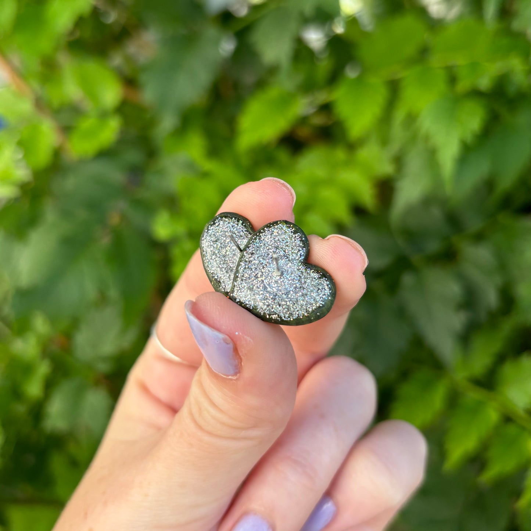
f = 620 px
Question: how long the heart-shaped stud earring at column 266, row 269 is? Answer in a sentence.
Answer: End to end, the heart-shaped stud earring at column 266, row 269 spans about 30 mm.

